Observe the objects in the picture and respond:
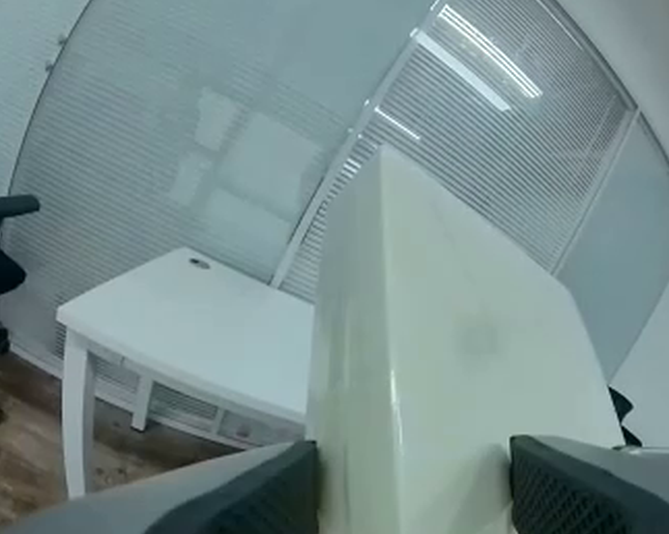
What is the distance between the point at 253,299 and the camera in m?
0.898

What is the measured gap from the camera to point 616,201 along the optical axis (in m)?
1.142

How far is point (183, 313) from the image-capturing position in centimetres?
64.7

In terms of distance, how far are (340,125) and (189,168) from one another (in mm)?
493

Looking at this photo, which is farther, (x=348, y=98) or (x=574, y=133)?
(x=574, y=133)

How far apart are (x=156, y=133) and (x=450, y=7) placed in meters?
1.070

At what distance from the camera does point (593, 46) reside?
932 mm

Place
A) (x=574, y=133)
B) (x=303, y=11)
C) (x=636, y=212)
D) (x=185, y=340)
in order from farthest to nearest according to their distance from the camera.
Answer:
(x=636, y=212), (x=574, y=133), (x=303, y=11), (x=185, y=340)

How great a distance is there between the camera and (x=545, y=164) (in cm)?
107.8

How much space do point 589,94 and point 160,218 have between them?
1775mm

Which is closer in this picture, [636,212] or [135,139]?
[135,139]

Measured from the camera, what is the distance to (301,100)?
95.3 centimetres

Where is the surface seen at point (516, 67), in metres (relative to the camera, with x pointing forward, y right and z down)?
(0.972, 0.660, -0.803)

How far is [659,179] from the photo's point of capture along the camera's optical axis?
1.135 m

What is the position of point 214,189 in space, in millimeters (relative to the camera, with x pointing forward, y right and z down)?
(995, -384, -245)

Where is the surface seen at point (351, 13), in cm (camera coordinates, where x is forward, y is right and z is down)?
(88.8, 1.3, -83.0)

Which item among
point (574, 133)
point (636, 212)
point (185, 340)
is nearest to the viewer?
point (185, 340)

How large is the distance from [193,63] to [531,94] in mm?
1206

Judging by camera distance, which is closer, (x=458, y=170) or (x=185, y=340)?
(x=185, y=340)

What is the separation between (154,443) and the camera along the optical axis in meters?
1.036

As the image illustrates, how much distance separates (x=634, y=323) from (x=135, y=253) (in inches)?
101.22

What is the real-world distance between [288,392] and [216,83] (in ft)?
2.993

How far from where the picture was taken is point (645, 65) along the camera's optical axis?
96.0cm
